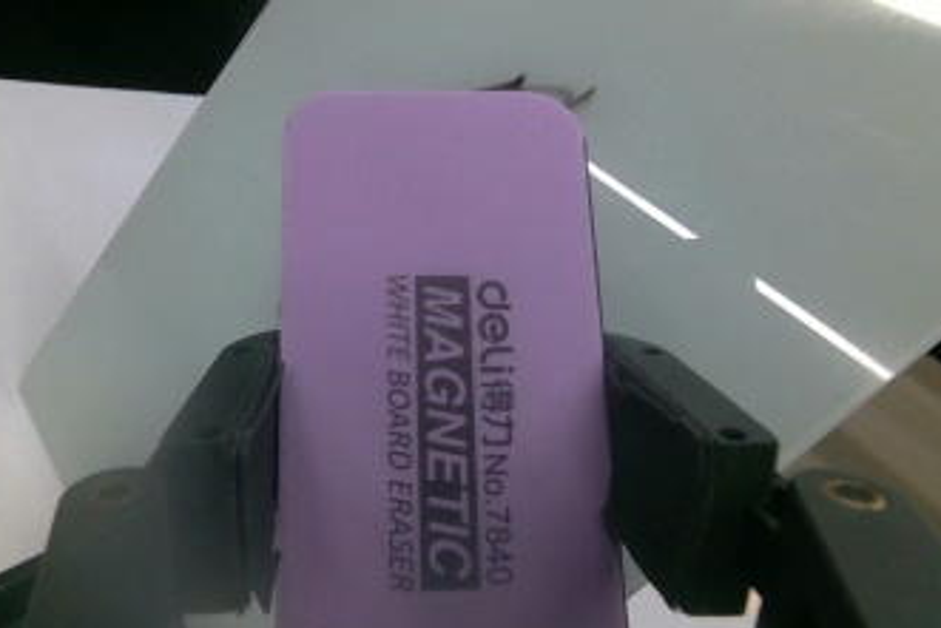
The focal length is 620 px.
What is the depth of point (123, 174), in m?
0.426
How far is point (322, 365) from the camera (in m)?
0.090
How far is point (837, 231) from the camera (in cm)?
14.4
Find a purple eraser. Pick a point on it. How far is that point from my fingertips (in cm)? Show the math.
Where the fingertips would meet: at (431, 376), depth ≈ 11.2 cm
Purple eraser: at (447, 583), depth ≈ 8.5 cm
Forward = object depth - fingertip depth = 8.5 - 11.2 = -2.7 cm
Right of the fingertips ≈ 0.0 cm
Down from the fingertips ≈ 2.7 cm
Total distance = sqrt(forward^2 + right^2 + down^2) = sqrt((-2.7)^2 + 0.0^2 + 2.7^2) = 3.8 cm
